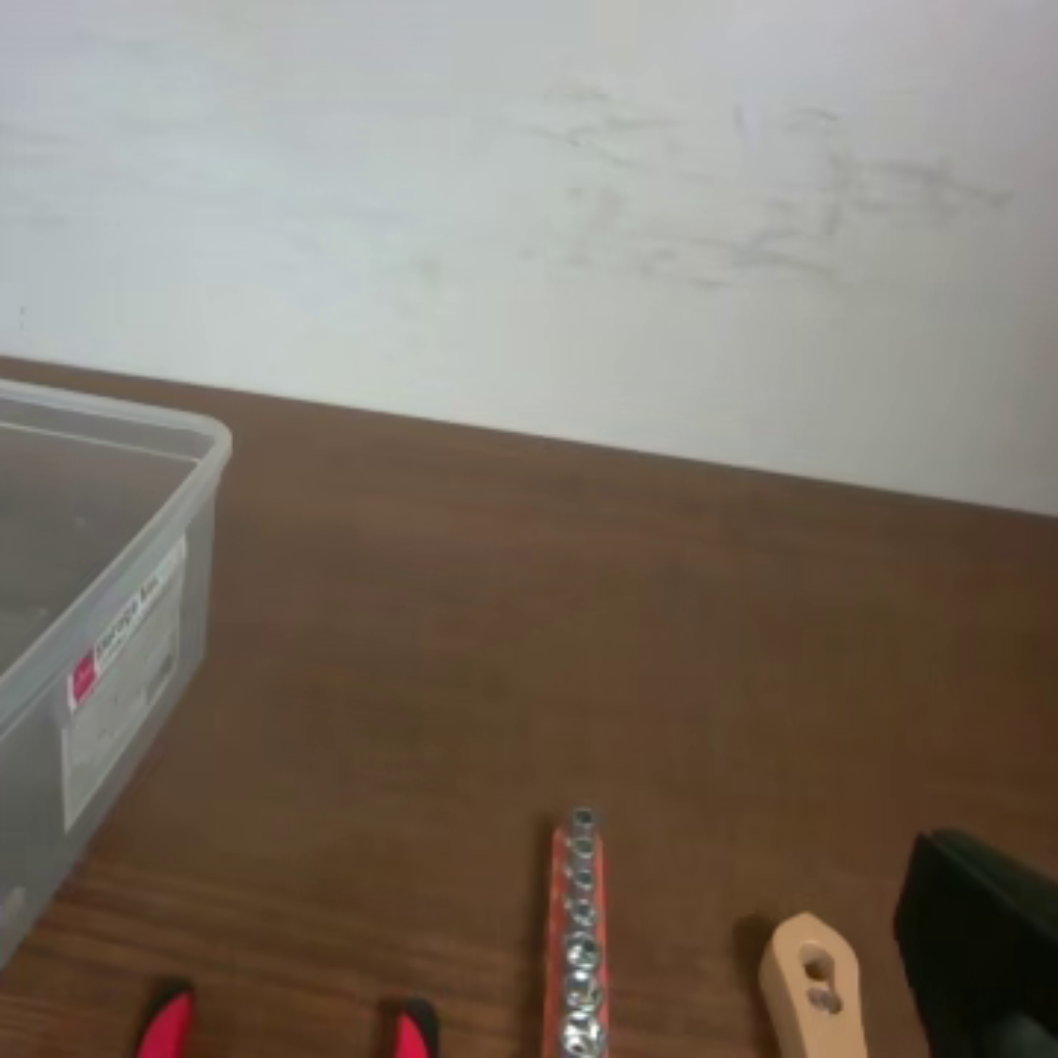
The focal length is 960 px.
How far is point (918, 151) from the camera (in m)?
0.521
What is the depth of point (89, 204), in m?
0.595
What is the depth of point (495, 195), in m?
0.562
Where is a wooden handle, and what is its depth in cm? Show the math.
Location: (812, 971)
Edge pixels: (763, 992), (859, 983)
Size in pixels = √((859 − 763)² + (992 − 983)²) = 96 px
Physical size ≈ 2.7 cm
Distance from the camera = focal length × physical size ÷ size in pixels = 960 × 2.7 ÷ 96 = 27.0 cm
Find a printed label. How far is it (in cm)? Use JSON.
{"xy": [119, 677], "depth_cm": 27.9}
